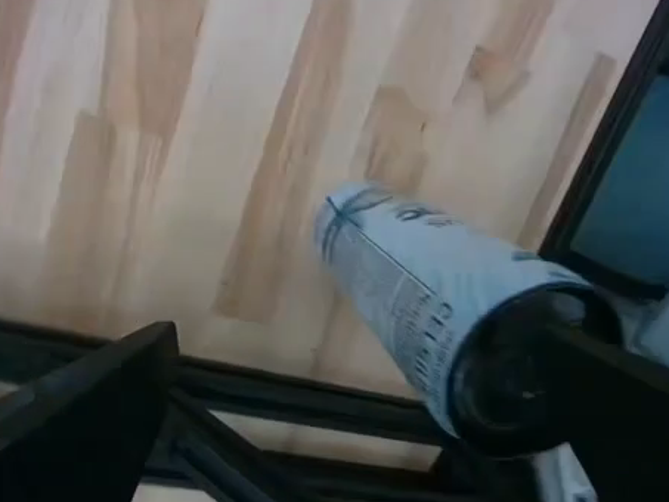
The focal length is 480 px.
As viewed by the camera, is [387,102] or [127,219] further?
[387,102]

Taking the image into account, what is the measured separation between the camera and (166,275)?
0.815ft

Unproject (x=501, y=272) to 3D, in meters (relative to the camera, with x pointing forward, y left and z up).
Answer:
(0.133, -0.046, -0.006)

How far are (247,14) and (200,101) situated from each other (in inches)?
1.81

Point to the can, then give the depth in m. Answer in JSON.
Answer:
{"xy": [437, 322], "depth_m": 0.136}

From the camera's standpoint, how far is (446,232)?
6.56 inches

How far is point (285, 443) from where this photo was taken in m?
0.297

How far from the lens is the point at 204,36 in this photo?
0.220 m

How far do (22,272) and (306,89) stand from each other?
167mm

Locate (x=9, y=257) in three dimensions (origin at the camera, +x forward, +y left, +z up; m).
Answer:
(0.223, 0.157, -0.003)

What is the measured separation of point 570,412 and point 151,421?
0.083 metres

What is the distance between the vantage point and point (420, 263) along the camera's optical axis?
15.7 cm

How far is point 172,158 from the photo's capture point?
23.2 centimetres

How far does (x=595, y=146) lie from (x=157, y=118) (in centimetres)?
25.6

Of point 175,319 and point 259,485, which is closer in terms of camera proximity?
point 259,485

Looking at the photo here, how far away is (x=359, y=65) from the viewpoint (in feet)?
0.807

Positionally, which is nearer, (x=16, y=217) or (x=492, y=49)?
(x=16, y=217)

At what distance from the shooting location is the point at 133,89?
218 millimetres
